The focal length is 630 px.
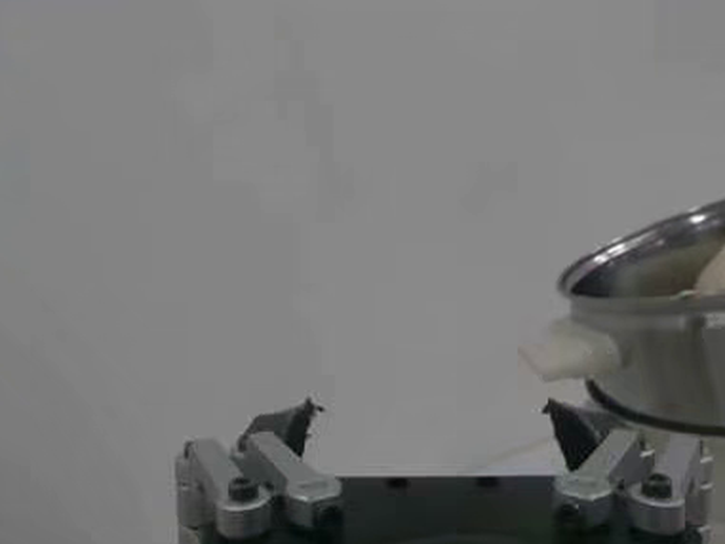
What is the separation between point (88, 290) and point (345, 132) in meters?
0.306

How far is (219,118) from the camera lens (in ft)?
2.113

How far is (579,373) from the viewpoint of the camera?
0.354 metres

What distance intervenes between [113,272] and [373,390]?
0.297 meters

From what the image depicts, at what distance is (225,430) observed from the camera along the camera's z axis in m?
0.676

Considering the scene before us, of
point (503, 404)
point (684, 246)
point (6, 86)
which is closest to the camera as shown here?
point (684, 246)

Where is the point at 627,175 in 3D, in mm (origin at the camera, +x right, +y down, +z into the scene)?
(296, -107, 681)

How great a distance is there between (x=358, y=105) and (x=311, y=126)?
0.178ft

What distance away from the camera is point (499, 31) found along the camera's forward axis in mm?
658

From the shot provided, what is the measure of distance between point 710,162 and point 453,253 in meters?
0.311

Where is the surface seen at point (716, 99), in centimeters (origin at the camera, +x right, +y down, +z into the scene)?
(39.7, -19.3, 67.4)

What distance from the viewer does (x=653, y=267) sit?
46.9cm

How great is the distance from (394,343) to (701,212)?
0.334 m

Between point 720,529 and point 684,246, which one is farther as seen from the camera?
point 684,246

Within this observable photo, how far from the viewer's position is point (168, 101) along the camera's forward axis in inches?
25.08

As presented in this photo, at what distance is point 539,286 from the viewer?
692 millimetres

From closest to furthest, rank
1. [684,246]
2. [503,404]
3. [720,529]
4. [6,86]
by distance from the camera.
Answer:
[720,529] → [684,246] → [6,86] → [503,404]

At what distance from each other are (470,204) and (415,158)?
0.078 meters

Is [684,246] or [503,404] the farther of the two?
[503,404]

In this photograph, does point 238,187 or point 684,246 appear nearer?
point 684,246

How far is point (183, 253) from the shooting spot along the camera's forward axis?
0.653 meters

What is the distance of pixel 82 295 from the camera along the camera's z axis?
0.647 m

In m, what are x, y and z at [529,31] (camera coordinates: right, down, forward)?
(0.180, -0.258, 0.660)
